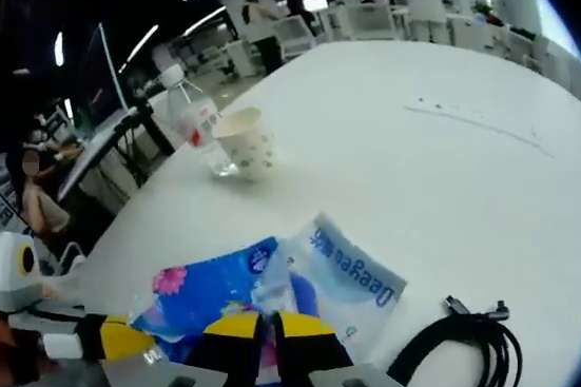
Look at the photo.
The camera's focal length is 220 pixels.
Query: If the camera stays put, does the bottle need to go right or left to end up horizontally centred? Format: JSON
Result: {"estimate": "right"}
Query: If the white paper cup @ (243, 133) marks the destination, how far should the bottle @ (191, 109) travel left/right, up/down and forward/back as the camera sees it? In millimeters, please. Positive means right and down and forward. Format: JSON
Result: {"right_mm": 70, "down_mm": 46, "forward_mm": -26}
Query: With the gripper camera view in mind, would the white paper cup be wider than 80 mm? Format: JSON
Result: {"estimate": false}
